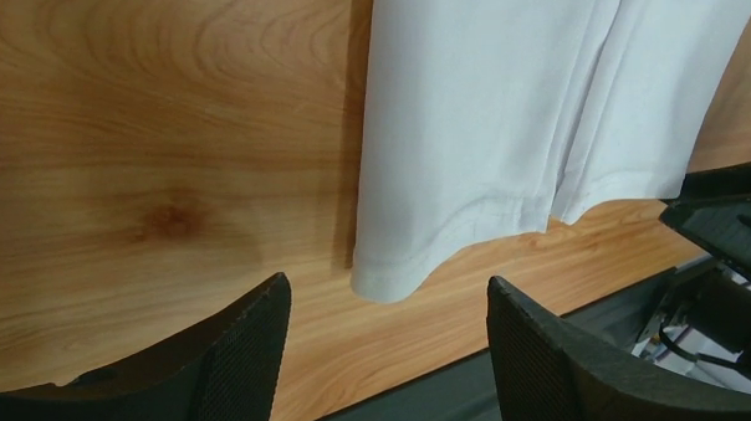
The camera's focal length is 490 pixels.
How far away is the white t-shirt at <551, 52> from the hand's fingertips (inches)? 4.1 in
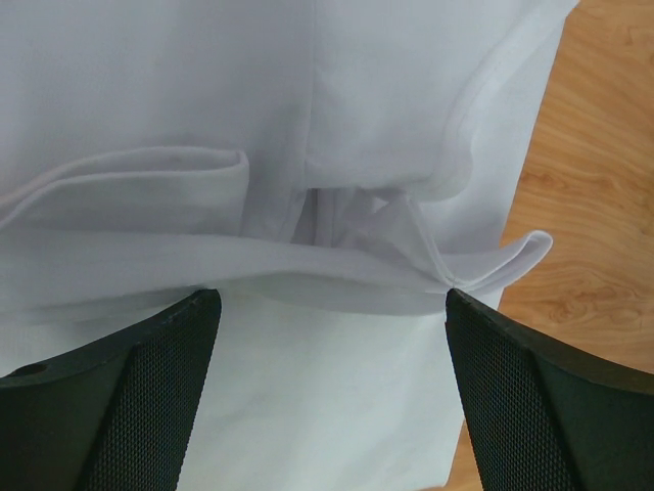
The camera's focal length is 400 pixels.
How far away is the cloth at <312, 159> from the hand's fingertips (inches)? 2.1 in
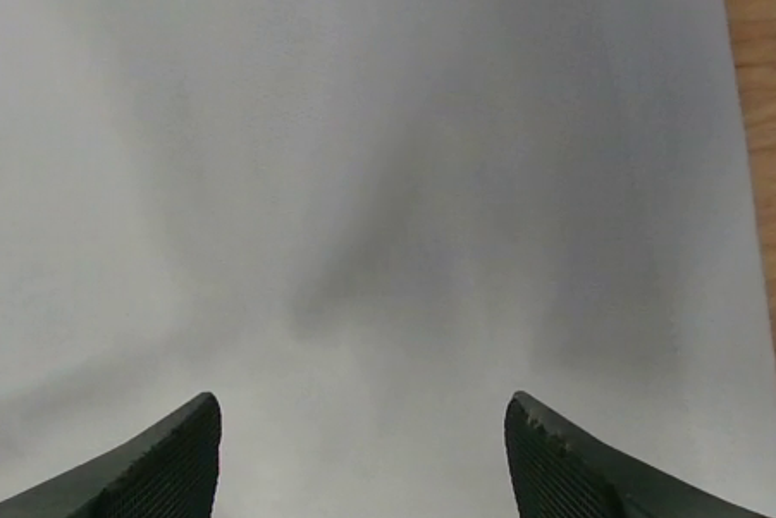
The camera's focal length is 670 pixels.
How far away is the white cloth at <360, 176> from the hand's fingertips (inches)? 2.2 in
